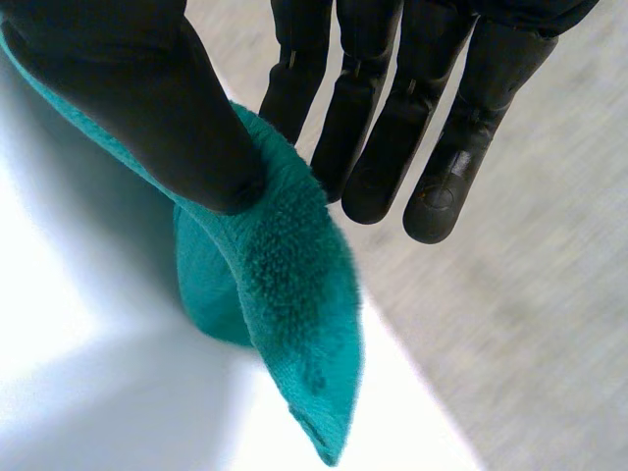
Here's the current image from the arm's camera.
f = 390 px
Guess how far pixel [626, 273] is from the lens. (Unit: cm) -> 44.4 cm
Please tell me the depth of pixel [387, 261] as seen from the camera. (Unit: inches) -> 22.7 in
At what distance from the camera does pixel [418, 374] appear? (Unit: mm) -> 542 mm
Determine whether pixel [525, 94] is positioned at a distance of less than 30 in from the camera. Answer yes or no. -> yes
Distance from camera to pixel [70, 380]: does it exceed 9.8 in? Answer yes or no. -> no
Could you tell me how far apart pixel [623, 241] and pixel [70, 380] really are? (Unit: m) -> 0.551 m
